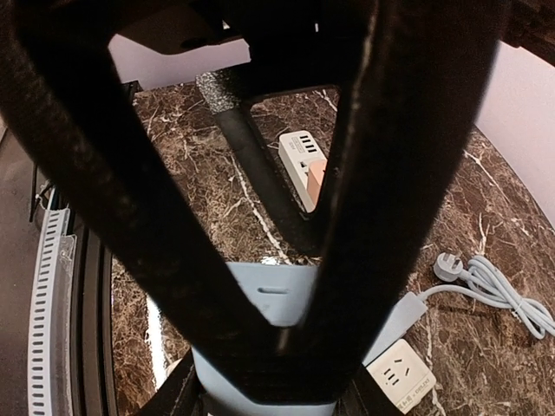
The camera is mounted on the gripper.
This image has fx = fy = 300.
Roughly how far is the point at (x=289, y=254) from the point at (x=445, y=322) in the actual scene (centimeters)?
Roughly 20.9 centimeters in a straight line.
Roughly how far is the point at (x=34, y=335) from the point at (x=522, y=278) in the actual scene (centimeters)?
Roughly 66.7 centimeters in a straight line.
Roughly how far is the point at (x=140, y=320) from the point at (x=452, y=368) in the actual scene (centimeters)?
Roughly 35.7 centimeters in a straight line.
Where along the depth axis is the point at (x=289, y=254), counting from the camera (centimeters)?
The point at (x=289, y=254) sits about 34.9 centimeters away.
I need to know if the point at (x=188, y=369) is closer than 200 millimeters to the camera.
yes
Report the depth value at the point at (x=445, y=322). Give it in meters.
Maybe 0.291 meters.
